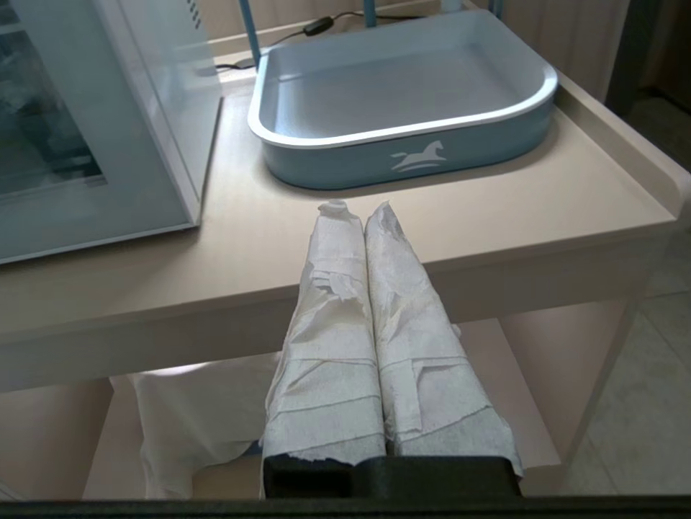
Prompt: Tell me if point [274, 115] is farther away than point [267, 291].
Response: Yes.

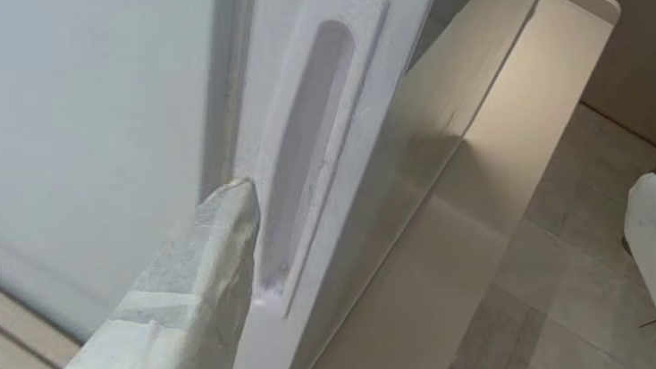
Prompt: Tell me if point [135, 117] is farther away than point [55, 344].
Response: No.

